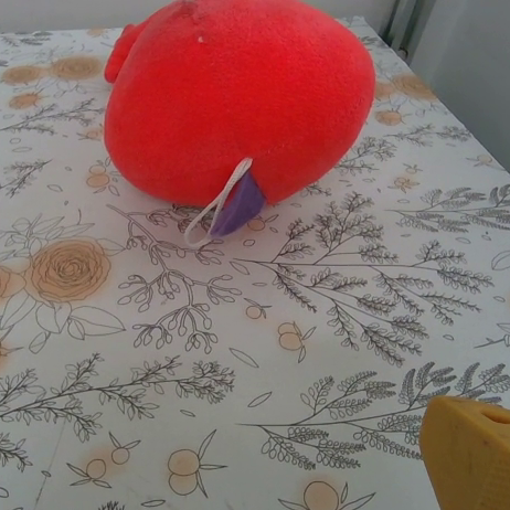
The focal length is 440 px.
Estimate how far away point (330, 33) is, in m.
0.18
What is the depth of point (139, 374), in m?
0.17
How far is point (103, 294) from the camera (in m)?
0.20
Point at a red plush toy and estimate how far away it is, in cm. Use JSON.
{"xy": [242, 97], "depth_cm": 16.5}
